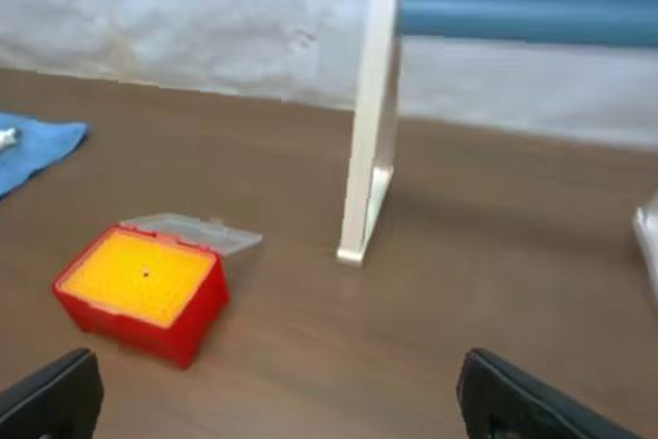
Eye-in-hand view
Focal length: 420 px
What direction, left or right, puts the gripper in line with the box at (143,290)? Left
Going 14 centimetres along the direction the fingers point: short of the box at (143,290) still? Yes
